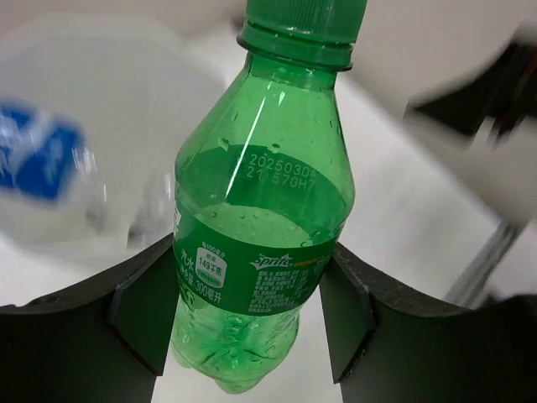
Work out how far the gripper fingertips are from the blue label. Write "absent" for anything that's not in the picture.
162 millimeters
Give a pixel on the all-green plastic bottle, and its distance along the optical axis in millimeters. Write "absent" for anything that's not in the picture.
[259, 243], 93 millimeters
